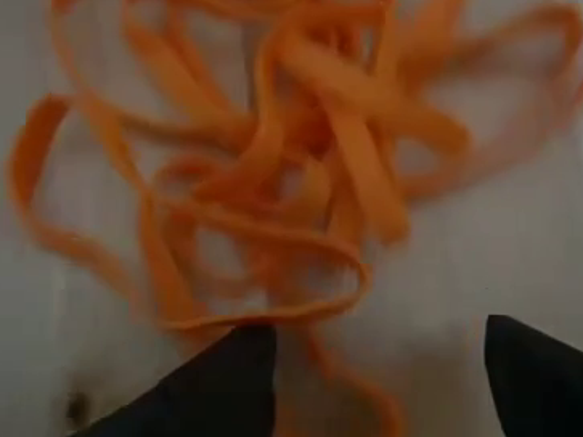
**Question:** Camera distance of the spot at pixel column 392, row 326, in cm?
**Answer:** Roughly 10.0 cm

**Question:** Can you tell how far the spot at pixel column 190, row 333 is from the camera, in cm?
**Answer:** Roughly 9.5 cm

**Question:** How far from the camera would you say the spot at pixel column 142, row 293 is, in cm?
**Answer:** Roughly 9.5 cm

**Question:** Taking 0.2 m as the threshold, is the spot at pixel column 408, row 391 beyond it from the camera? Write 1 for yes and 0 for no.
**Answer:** 0

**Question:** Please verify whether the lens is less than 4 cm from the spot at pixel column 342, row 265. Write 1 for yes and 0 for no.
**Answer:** 0

